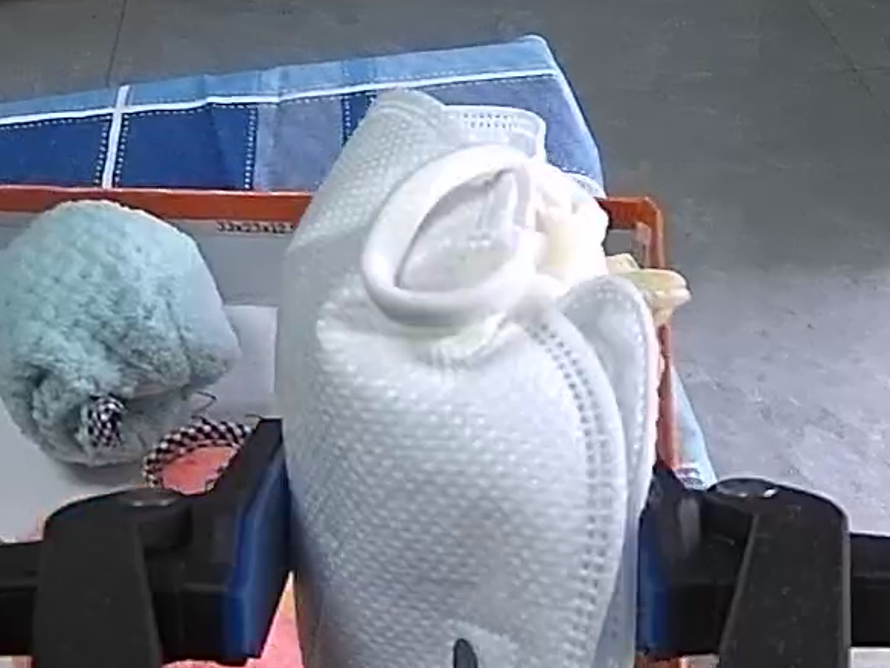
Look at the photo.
* **object width the white face mask:** 3.6 centimeters
* **the white face mask depth (from camera):** 10.4 centimeters
